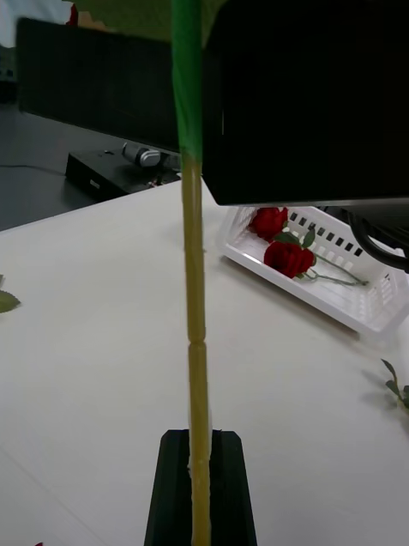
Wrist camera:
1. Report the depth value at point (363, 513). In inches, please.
About 13.8 inches
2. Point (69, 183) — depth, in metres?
About 2.281 metres
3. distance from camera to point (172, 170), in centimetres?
About 271.3 centimetres
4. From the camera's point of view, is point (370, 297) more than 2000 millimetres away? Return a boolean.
False
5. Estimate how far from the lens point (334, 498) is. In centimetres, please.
About 35.2 centimetres
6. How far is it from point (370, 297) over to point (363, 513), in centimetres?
About 48.3 centimetres
